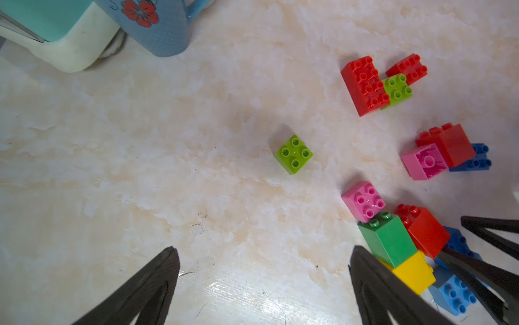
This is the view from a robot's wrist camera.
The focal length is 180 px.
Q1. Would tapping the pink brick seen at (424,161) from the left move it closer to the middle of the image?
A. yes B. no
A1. B

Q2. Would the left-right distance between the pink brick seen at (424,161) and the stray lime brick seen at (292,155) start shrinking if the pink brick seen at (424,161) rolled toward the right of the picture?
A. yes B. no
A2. B

